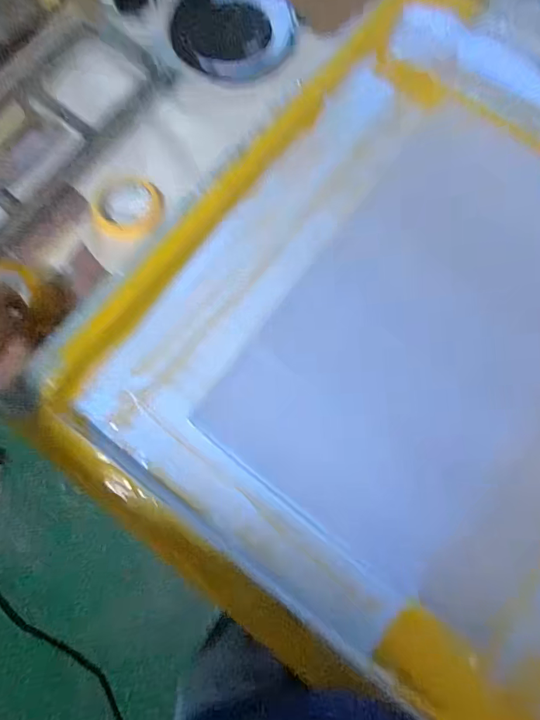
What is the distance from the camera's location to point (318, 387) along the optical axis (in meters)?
0.633

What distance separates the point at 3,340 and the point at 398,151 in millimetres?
578

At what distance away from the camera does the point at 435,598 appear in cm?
52.4

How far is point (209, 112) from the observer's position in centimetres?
67.6

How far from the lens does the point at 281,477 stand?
60.3cm

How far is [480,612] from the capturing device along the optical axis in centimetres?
49.5

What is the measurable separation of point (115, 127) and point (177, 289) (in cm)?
33.8

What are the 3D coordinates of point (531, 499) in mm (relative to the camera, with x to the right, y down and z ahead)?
(318, 170, 499)

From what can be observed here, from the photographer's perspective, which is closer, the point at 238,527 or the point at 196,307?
the point at 238,527

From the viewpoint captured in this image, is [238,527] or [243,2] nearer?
[238,527]

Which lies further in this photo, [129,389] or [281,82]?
[281,82]

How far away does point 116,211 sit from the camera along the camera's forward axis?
63.9cm

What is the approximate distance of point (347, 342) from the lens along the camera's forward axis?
63.1 centimetres

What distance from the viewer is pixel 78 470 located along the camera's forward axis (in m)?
0.460

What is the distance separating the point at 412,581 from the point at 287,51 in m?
0.845

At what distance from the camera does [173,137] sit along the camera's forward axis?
0.670 meters

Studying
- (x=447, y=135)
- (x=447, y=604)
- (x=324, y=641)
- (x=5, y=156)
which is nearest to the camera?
(x=324, y=641)

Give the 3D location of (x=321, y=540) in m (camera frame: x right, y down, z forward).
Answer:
(0.061, 0.217, 0.493)

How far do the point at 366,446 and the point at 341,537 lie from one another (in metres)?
0.134

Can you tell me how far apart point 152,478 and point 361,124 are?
578 mm

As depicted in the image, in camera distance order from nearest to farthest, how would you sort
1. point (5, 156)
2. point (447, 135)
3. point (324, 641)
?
point (324, 641) → point (447, 135) → point (5, 156)

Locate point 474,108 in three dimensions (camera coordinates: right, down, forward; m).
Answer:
(0.298, -0.368, 0.600)

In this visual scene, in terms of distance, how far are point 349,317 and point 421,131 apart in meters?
0.287
